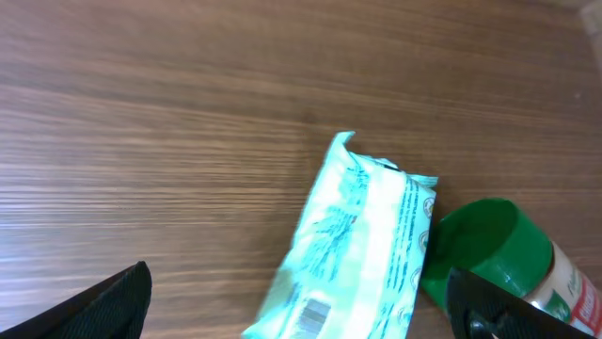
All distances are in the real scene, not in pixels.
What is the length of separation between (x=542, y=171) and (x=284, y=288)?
0.23m

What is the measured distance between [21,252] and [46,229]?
14mm

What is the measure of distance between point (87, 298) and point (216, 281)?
0.329ft

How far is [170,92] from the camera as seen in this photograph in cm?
18.4

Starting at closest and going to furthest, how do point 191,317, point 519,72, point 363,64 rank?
point 191,317, point 363,64, point 519,72

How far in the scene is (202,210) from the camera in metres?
0.17

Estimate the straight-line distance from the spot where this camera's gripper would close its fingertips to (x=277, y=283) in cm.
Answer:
8.3

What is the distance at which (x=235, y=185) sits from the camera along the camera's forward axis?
181 mm

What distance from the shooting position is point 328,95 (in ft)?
0.70

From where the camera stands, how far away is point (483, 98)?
25.4 cm

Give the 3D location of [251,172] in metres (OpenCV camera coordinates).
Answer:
(-0.028, 0.003, 0.185)

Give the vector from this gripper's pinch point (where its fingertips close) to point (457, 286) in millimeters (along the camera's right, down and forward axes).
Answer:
(47, -1, -7)

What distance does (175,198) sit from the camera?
0.17m

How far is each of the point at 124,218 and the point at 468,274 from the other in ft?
0.52

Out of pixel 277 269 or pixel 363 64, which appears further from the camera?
pixel 363 64

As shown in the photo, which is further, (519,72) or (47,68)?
(519,72)

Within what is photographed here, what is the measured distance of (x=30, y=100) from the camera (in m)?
0.16

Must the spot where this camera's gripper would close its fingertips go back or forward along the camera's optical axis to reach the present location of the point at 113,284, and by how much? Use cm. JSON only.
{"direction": "back", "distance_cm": 1.7}

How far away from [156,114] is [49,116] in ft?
0.18

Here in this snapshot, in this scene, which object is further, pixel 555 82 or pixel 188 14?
pixel 555 82

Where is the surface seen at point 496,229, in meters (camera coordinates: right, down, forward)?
(0.103, 0.032, 0.158)

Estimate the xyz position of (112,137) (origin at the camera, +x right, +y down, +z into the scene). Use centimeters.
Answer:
(-10.4, -1.8, 16.9)

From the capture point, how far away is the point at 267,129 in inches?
7.66

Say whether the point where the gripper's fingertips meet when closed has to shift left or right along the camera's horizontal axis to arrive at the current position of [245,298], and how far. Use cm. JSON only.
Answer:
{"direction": "left", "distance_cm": 2.9}

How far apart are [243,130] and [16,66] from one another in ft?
0.41

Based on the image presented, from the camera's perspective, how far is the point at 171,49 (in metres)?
0.19

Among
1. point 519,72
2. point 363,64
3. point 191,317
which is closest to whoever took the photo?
point 191,317
